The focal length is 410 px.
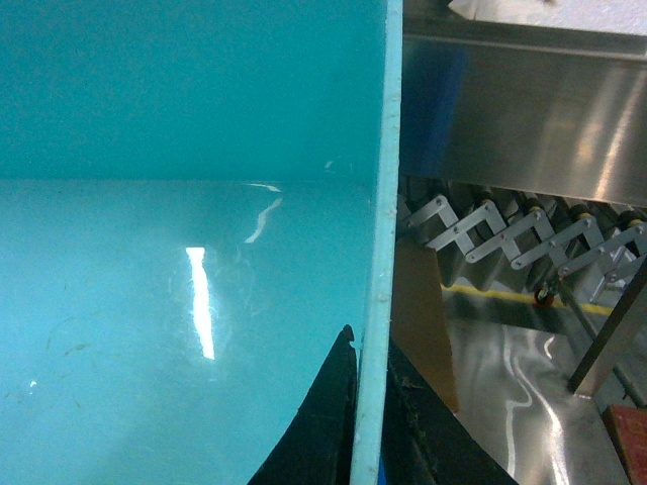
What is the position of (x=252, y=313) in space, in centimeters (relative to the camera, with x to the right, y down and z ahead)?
(-3.2, 2.7, 16.8)

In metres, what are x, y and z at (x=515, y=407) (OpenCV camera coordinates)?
(0.401, 0.339, 0.851)

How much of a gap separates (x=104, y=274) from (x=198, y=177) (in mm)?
63

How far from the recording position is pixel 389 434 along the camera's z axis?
8.4cm

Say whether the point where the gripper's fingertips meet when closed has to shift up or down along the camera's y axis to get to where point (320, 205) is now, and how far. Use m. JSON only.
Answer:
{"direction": "up", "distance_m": 0.044}

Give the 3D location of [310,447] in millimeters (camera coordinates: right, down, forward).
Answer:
(-3, 32, 64)

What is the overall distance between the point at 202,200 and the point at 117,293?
5.7 cm

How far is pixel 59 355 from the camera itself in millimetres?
173

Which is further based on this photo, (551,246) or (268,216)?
(551,246)

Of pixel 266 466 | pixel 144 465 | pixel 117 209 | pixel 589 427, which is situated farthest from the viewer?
pixel 589 427

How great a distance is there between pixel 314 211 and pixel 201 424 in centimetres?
10.1

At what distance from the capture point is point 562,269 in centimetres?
101.1

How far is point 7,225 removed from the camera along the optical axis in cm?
19.8

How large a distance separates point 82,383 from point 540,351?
104.9 centimetres

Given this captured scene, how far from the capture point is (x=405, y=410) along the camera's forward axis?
0.243ft

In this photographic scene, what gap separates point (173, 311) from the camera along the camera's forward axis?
0.173 m

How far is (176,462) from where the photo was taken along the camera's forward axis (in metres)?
0.153

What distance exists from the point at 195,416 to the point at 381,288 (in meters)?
0.119

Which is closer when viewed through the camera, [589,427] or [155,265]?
[155,265]

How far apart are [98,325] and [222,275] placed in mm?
59

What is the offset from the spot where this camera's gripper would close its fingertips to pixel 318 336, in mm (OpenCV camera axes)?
(-13, 12, 61)

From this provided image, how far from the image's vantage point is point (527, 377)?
91.8 cm

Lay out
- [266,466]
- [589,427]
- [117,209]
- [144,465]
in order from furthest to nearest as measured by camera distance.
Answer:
[589,427] → [117,209] → [144,465] → [266,466]

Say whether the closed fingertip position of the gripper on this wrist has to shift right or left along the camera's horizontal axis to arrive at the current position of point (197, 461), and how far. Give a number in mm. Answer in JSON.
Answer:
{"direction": "left", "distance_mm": 59}

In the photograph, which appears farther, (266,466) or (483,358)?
(483,358)

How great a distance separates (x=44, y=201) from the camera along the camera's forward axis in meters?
0.203

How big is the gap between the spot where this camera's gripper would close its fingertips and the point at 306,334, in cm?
6.5
